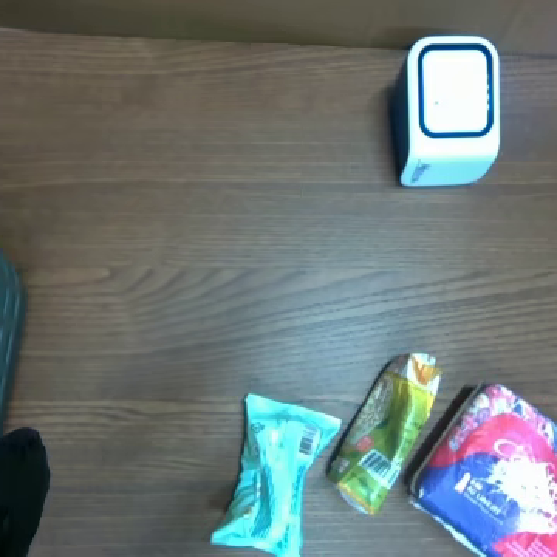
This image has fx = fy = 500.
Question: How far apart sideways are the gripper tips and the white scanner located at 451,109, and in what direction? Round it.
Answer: Right 0.14 m

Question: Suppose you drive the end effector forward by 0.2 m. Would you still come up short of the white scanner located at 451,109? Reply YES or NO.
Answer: YES

